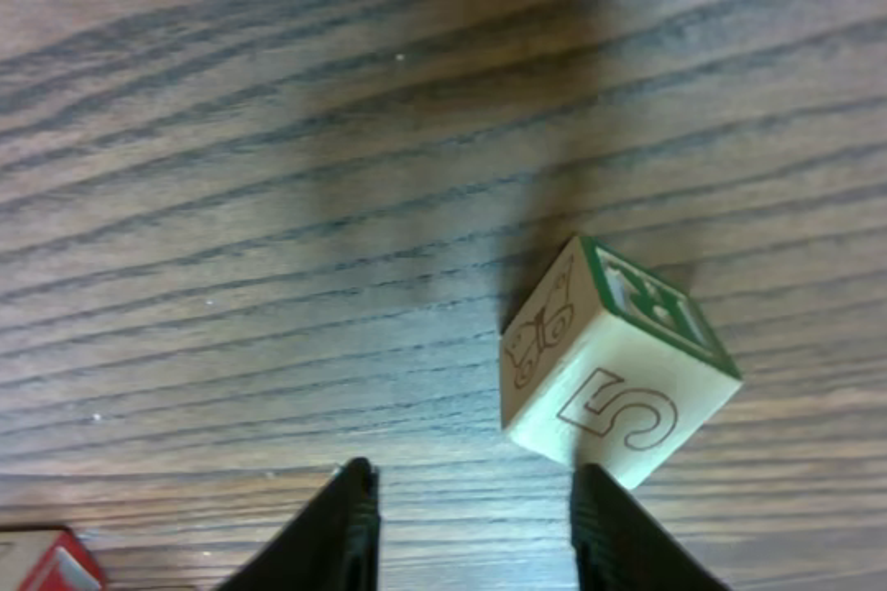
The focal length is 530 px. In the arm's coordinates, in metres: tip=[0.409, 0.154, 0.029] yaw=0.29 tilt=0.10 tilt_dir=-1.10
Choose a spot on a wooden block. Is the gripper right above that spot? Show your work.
Wooden block: at (618, 370)
Spot straight below the gripper: (485, 371)
Offset right in the picture ≈ 0.022 m
Offset up in the picture ≈ 0.025 m
Picture right, in the arm's axes = (cos(yaw), sin(yaw)) = (cos(0.29), sin(0.29)) = (0.958, 0.286)
Picture up, in the arm's axes = (-sin(yaw), cos(yaw)) = (-0.286, 0.958)
Move = offset right · picture right + offset up · picture up = 0.022 · (0.958, 0.286) + 0.025 · (-0.286, 0.958) = (0.014, 0.030) m
Goal = tip + move = (0.409, 0.154) + (0.014, 0.030) = (0.423, 0.184) m
Distance to move = √(0.014² + 0.030²) = 0.033 m
Lined up (within 0.02 m)? 0.033 ≥ 0.02, so no
